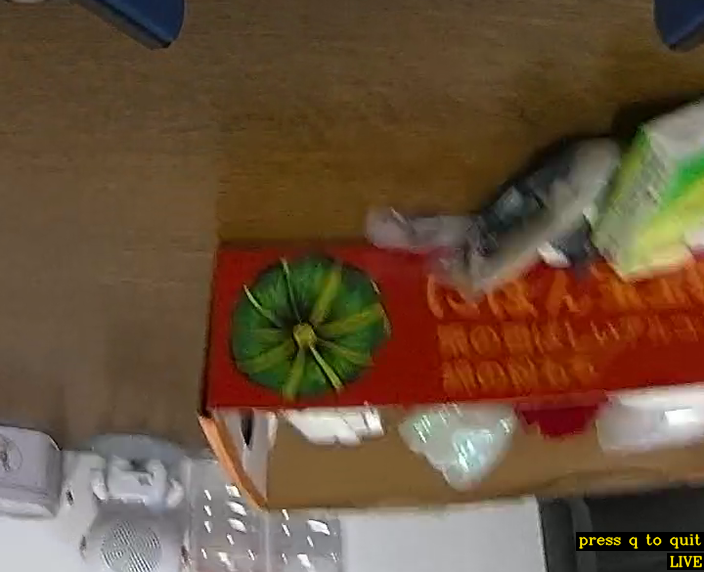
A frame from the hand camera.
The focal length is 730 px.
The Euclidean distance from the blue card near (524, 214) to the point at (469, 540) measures 46 centimeters.
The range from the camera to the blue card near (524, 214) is 25 centimeters.
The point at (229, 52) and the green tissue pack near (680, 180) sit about 14 centimeters from each other.
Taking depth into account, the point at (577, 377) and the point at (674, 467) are 27 centimeters apart.
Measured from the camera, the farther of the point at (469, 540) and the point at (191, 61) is the point at (469, 540).
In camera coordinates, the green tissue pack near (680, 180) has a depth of 20 centimeters.
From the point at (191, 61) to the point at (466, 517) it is 53 centimeters.
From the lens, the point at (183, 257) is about 30 centimeters away.
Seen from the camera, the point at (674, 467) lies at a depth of 47 centimeters.
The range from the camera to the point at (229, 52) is 20 centimeters.
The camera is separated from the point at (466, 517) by 63 centimeters.
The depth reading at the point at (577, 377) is 26 centimeters.
